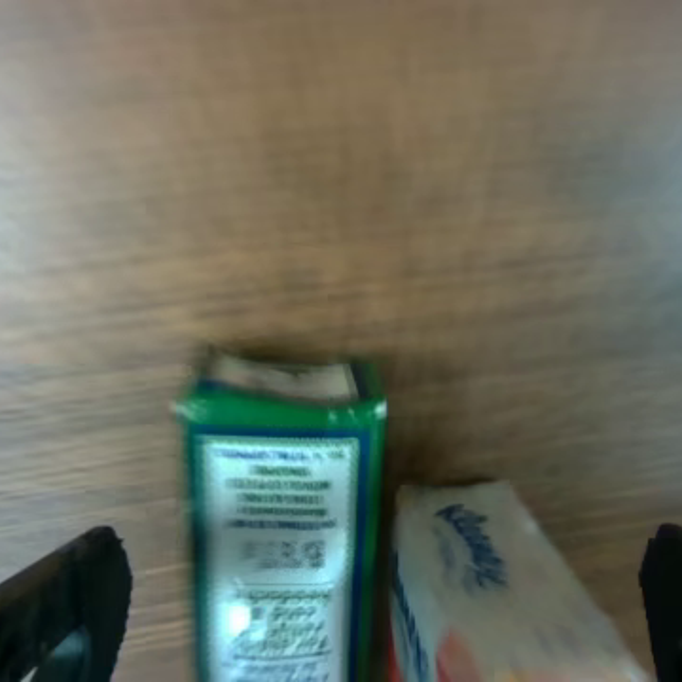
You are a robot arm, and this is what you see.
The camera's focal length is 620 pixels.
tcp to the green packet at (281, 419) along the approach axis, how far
About 0.3 in.
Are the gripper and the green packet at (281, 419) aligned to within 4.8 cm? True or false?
True.
